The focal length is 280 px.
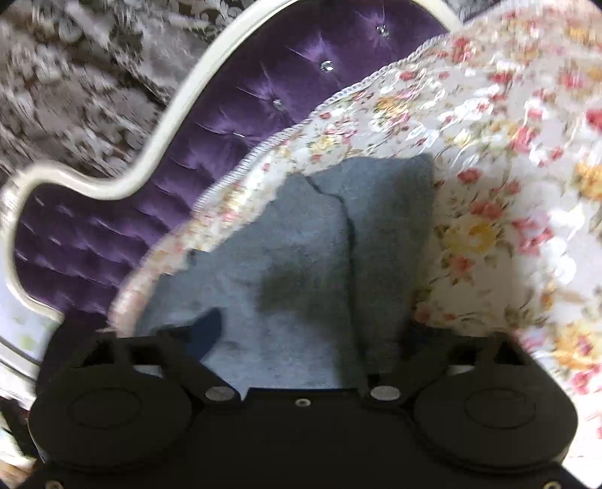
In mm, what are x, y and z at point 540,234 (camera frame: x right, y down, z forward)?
(112, -6, 98)

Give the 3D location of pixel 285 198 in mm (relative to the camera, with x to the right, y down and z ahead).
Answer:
(-17, -46, 257)

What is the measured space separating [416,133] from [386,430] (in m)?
0.21

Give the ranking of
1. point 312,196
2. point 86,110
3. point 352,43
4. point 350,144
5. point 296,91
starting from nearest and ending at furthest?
1. point 312,196
2. point 350,144
3. point 352,43
4. point 296,91
5. point 86,110

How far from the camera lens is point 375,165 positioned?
19.7cm

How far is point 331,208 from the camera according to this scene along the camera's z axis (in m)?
0.20

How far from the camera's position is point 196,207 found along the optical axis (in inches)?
20.08

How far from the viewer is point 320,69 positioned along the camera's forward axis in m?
0.34

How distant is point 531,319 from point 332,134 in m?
0.26

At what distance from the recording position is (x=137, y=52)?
0.33 meters

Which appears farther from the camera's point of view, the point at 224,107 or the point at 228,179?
the point at 228,179

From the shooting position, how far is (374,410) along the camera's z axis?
5.2 cm

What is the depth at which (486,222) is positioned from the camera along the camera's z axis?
123 mm

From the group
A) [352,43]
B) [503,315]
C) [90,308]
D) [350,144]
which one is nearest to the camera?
[503,315]

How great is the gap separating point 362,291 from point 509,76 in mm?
214

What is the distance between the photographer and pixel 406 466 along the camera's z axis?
36 mm

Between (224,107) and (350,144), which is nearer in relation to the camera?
(350,144)

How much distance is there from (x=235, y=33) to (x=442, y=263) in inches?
16.58

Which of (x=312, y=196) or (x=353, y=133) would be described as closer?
(x=312, y=196)

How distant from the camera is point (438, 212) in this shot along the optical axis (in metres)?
0.15

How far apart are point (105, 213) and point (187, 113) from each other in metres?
0.36

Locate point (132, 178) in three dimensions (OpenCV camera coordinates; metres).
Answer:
(-0.386, -0.157, 0.534)

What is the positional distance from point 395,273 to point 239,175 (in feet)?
1.05
